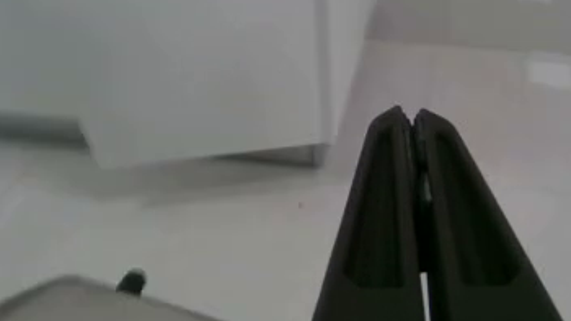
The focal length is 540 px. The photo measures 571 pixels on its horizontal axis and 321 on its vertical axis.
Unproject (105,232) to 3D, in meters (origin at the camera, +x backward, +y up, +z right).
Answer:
(-0.984, -0.124, -0.304)

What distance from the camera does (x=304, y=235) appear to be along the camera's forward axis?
2.997 ft

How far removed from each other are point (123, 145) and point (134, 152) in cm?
2.3

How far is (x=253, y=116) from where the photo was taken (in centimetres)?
92.1

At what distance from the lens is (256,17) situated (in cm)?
78.4

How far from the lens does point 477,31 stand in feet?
4.235

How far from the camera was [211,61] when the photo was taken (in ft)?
2.831

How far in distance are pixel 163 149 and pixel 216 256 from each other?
235 millimetres

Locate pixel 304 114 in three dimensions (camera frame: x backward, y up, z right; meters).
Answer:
(-0.883, 0.074, 0.034)

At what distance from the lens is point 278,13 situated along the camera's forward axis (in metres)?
0.769

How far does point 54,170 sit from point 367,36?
78.2 cm

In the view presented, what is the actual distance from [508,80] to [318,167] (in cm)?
48.9

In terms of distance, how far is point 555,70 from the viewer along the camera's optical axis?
1.132 metres

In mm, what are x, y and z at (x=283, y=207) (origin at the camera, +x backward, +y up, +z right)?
(-961, -85, 0)

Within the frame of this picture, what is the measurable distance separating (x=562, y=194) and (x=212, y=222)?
0.624 meters

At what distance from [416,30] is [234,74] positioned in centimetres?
66.8

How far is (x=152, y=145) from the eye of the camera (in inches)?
40.12

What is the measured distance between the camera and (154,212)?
1.001 metres
